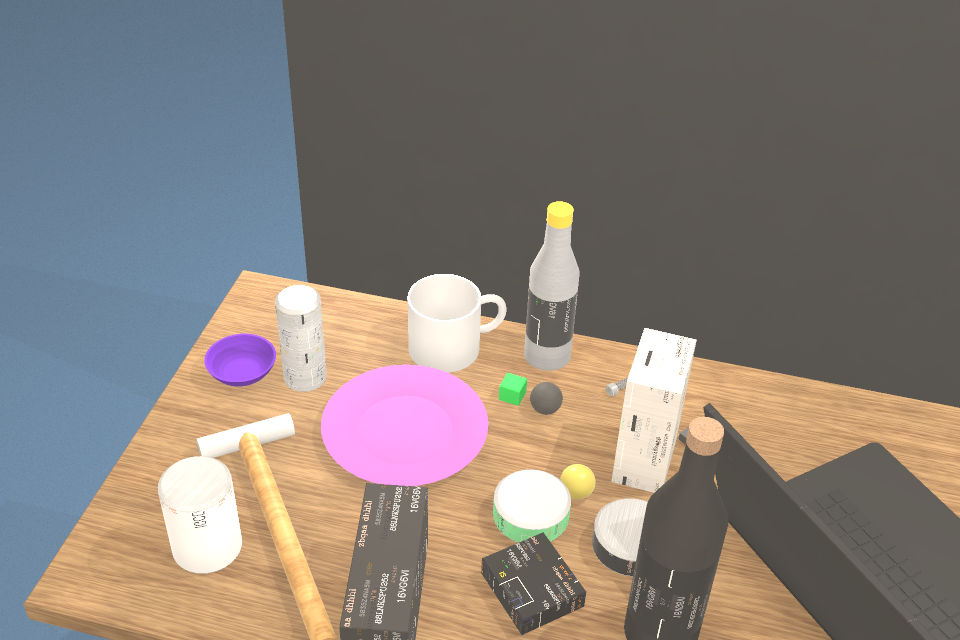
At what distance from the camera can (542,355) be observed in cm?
148.0

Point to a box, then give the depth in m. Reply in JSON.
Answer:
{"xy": [533, 583], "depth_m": 1.217}

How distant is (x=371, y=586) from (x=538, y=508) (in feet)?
0.760

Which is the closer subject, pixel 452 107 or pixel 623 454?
pixel 623 454

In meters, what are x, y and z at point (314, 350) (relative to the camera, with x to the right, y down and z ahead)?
(-0.198, 0.037, 1.412)

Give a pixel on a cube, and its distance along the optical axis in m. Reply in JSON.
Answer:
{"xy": [512, 389], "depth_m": 1.432}

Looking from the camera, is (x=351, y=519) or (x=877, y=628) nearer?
(x=877, y=628)

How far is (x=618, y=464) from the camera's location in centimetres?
133.6

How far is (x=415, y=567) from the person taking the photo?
114.9 centimetres

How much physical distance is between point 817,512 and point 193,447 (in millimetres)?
719

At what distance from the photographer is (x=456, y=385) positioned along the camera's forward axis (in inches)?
57.10

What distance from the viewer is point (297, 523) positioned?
4.270 ft

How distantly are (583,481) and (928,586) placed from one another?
379mm

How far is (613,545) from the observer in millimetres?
1247

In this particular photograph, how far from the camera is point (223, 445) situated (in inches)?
53.42

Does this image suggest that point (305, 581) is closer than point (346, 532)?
Yes

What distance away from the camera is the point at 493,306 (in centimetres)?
187.6

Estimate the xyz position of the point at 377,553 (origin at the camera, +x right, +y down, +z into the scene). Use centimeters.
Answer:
(-10.1, 23.0, 116.0)

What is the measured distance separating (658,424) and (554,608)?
22.9 cm
